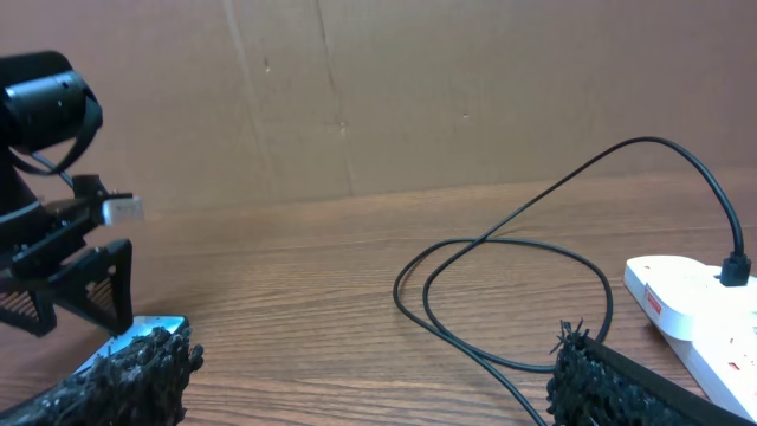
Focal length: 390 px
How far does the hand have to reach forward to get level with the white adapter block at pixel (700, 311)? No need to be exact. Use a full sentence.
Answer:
Projected onto the approach axis, the distance from the fingertips to the white adapter block at pixel (700, 311) comes to 13 centimeters.
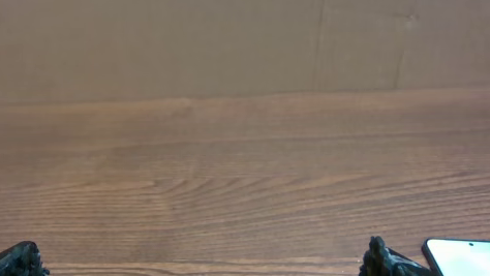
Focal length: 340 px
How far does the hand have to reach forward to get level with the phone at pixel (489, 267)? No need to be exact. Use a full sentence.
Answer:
Projected onto the approach axis, the distance from the fingertips to the phone at pixel (489, 267) comes to 12 centimeters.
